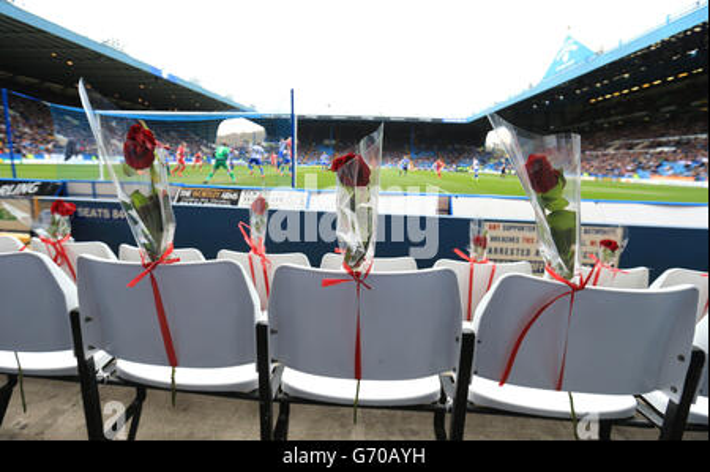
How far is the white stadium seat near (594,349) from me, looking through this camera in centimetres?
78.4 cm.
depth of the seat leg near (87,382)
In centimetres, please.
89.2 cm.
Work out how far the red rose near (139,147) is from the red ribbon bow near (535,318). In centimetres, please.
92.0 cm.
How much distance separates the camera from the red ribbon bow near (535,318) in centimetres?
78.1 cm.
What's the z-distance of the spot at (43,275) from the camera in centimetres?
86.1 cm.
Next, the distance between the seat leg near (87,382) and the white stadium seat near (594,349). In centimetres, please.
106.7 cm.
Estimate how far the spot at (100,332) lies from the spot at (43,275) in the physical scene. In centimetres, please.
16.8 cm.
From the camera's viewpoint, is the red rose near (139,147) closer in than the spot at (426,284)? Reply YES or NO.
NO.
